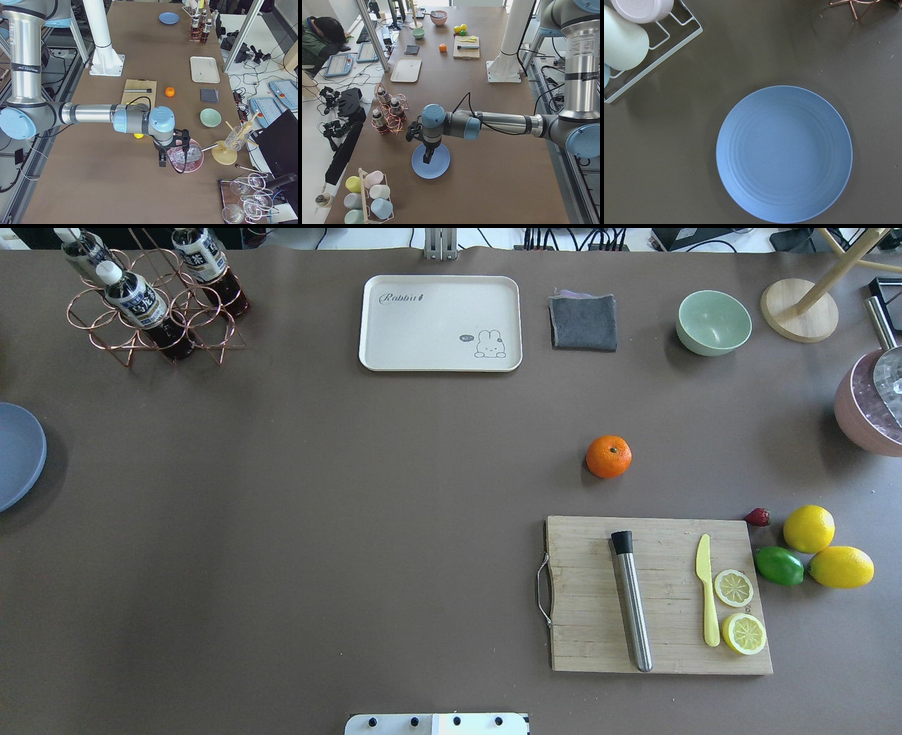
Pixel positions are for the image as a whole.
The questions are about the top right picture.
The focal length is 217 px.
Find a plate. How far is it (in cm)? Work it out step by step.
Pixel: (784, 154)
Edges: (735, 105), (833, 203)
Size in the image = √((833 - 735)² + (203 - 105)²) = 139 px
Real size ≈ 22.9 cm
Depth = focal length × real size / size in the image = 217 × 22.9 / 139 = 35.8 cm
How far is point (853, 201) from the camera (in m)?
0.373
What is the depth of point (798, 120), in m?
0.388
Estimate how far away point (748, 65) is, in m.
0.405
